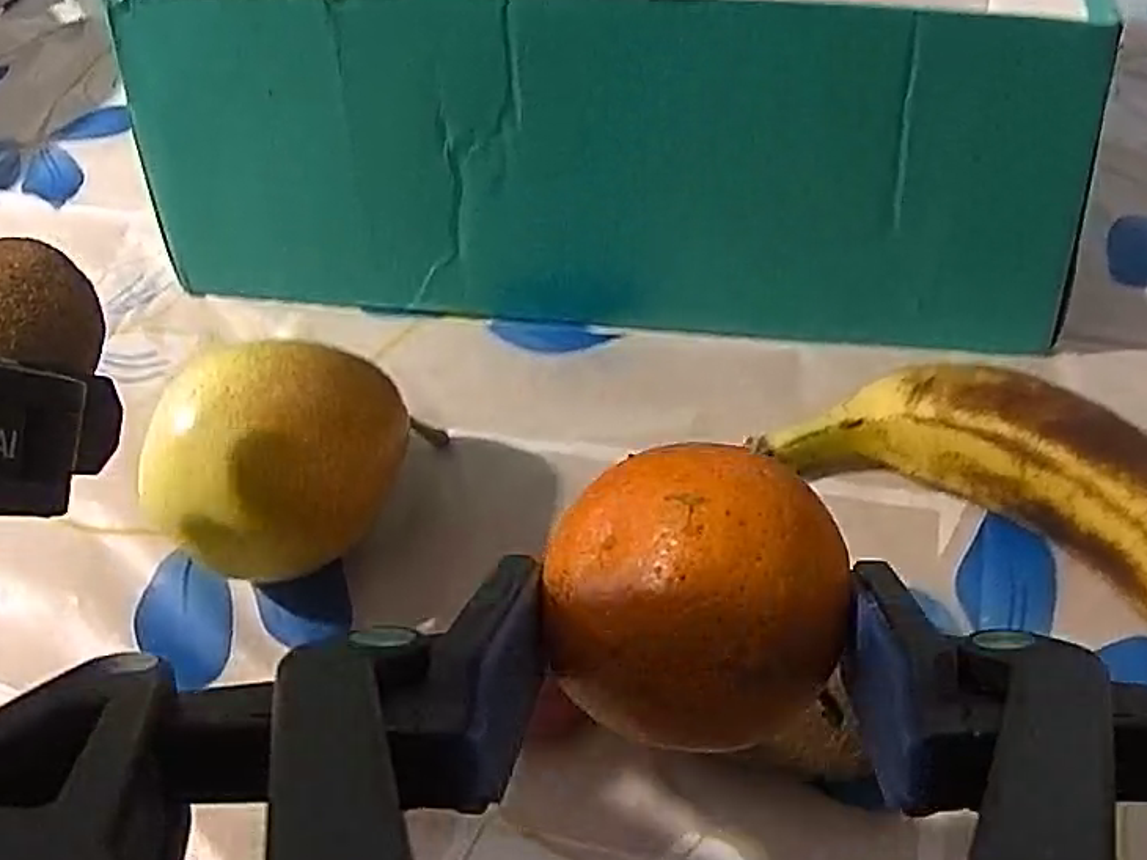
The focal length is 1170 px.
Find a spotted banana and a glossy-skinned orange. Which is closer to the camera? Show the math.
Spotted banana: at (1081, 488), depth ≈ 26.8 cm
Glossy-skinned orange: at (695, 590), depth ≈ 12.1 cm
Compare the depths: 12.1 < 26.8
Closer: glossy-skinned orange
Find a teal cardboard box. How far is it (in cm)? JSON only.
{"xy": [610, 143], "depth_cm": 31.1}
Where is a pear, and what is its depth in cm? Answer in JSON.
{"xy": [274, 450], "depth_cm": 25.0}
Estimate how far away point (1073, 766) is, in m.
0.075
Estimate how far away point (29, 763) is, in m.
0.072
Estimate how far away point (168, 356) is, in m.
0.345
